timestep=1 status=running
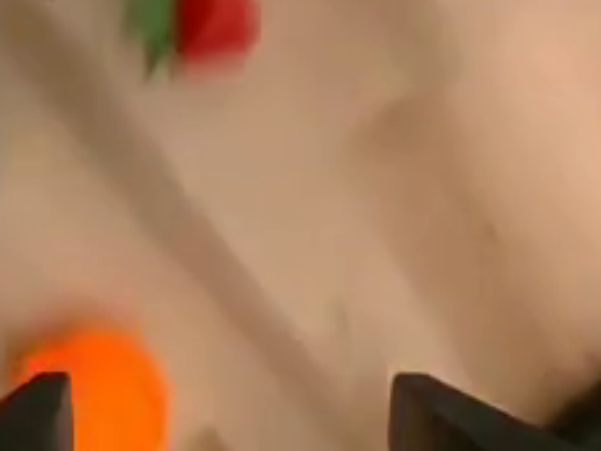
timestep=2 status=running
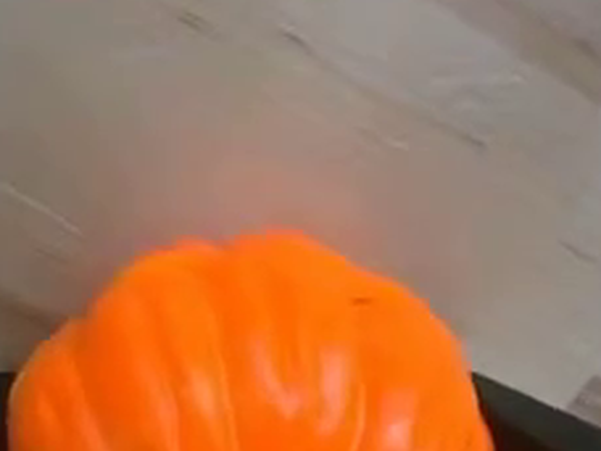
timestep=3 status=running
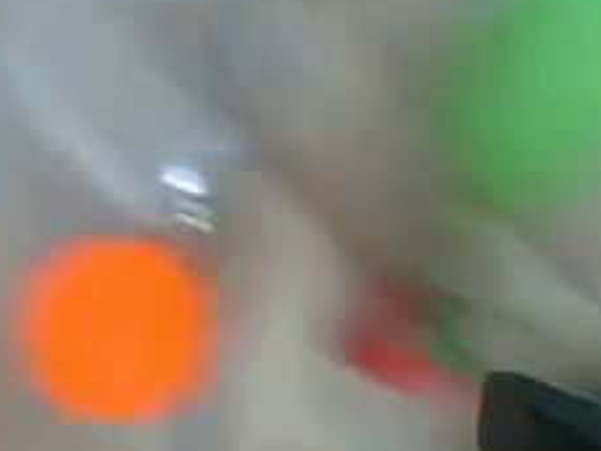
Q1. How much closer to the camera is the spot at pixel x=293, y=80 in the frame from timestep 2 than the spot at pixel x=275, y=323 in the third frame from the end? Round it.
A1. 20 centimeters.

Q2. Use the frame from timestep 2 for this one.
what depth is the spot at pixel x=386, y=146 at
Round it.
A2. 11 centimeters.

